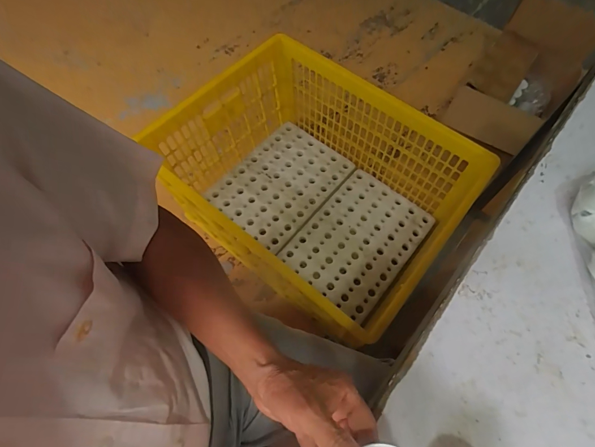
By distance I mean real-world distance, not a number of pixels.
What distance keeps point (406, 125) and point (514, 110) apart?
0.58 m

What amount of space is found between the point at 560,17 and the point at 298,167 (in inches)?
46.48

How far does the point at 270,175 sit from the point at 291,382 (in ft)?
3.71

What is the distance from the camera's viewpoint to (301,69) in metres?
1.19

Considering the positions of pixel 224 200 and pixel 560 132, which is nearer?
pixel 560 132

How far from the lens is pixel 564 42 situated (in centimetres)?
124.6

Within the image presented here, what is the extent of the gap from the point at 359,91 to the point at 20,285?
106.7 centimetres

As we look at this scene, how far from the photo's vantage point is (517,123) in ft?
4.14

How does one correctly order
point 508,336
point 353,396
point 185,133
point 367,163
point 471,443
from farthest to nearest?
point 367,163 → point 185,133 → point 508,336 → point 471,443 → point 353,396

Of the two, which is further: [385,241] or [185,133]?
[385,241]

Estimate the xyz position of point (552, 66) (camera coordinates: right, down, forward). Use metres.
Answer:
(1.075, -0.662, 1.306)

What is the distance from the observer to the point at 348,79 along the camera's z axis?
111.4cm

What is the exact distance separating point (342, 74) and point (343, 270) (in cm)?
67.5

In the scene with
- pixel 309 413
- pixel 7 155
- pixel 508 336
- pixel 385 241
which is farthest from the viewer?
pixel 385 241

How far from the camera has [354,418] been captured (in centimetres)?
29.1

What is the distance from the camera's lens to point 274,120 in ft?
4.89

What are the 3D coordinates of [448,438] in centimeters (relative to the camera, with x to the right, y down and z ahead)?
(15.9, 22.4, 34.4)

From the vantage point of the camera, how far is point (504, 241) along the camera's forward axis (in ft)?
1.43

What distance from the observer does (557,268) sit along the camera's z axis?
0.41 metres

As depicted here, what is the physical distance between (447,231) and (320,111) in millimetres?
710

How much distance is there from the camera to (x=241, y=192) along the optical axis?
132.8cm

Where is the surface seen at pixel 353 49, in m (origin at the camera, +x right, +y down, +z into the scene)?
(0.287, -0.880, 1.642)

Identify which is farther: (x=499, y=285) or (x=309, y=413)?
(x=499, y=285)
